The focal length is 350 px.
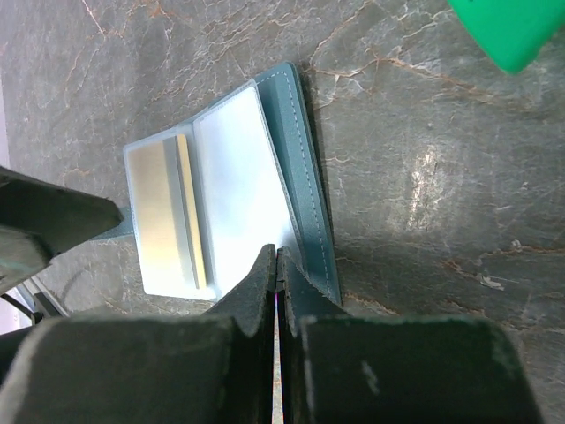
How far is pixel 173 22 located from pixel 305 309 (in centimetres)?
19.0

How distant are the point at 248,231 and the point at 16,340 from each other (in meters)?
0.384

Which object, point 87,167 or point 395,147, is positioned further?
point 87,167

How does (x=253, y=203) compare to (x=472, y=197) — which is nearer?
(x=472, y=197)

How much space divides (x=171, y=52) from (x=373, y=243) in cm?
16.3

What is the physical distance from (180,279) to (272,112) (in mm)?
112

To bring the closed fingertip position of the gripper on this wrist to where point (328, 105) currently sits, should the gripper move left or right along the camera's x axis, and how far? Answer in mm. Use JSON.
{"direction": "right", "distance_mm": 21}

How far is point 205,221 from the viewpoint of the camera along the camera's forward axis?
0.615ft

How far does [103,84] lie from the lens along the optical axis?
27.2cm

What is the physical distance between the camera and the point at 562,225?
9.0 centimetres

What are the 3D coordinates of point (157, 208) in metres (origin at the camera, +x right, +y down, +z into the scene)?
(-0.073, -0.003, 0.205)

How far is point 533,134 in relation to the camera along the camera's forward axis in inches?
3.62

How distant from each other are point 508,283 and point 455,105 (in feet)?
0.180

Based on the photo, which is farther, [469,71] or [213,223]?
[213,223]

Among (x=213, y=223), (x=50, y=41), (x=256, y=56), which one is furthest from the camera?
(x=50, y=41)

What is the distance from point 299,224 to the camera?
0.480 feet

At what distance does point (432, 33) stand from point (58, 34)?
0.362 metres

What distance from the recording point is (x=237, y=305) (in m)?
0.085

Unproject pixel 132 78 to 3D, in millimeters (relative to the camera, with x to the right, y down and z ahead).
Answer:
(-103, -94, 238)

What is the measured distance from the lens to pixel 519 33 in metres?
0.062

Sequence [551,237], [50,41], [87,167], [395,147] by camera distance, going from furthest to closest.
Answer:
1. [50,41]
2. [87,167]
3. [395,147]
4. [551,237]

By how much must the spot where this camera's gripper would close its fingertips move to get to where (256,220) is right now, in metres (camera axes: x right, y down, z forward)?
(-0.009, -0.014, 0.013)

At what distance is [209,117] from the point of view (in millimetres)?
174

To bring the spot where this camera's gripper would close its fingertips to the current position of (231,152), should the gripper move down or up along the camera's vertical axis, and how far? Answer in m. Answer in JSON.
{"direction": "up", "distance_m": 0.047}

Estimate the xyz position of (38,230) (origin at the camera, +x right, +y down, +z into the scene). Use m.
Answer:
(-0.127, 0.009, 0.179)

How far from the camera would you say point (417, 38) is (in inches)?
4.30

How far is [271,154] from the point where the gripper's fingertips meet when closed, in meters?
0.043
